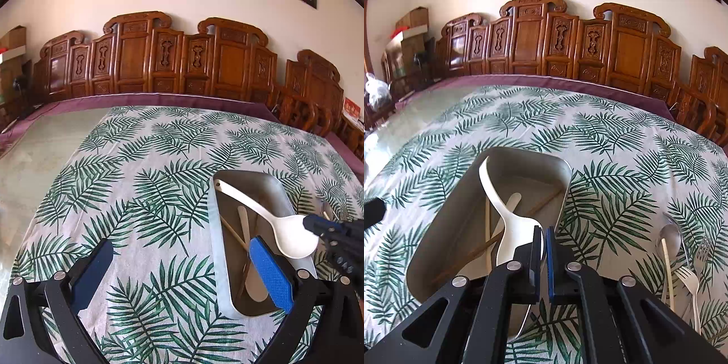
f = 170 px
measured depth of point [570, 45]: 0.887 metres
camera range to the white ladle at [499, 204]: 0.162 metres
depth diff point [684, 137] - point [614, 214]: 0.160 metres
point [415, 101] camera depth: 0.586 metres
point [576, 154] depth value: 0.301 metres
